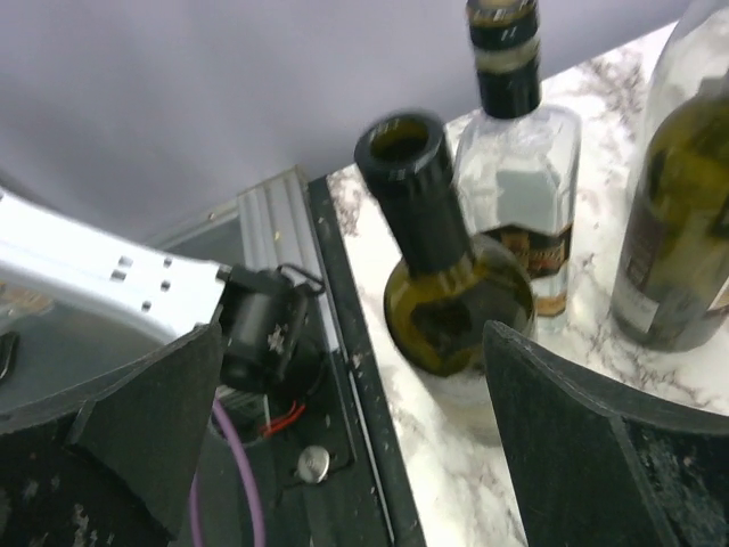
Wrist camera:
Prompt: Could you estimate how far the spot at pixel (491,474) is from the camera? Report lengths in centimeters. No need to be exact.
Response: Seen from the camera, the spot at pixel (491,474) lies at a depth of 34 centimeters.

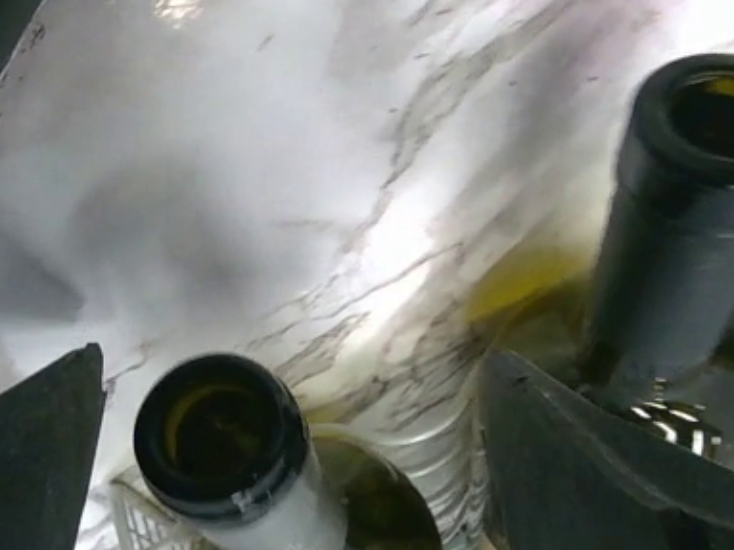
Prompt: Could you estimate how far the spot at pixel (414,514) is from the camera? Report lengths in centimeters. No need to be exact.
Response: Seen from the camera, the spot at pixel (414,514) lies at a depth of 21 centimeters.

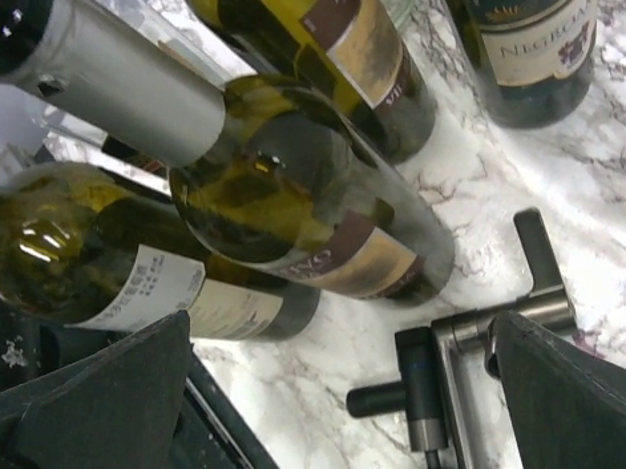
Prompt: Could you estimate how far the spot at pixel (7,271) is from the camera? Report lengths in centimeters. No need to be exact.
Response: Seen from the camera, the spot at pixel (7,271) lies at a depth of 21 centimeters.

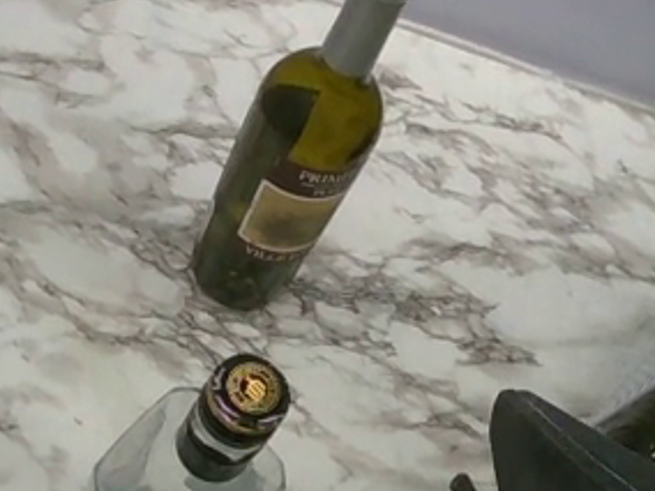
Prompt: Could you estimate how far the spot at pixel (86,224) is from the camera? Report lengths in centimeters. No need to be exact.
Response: Seen from the camera, the spot at pixel (86,224) lies at a depth of 64 centimeters.

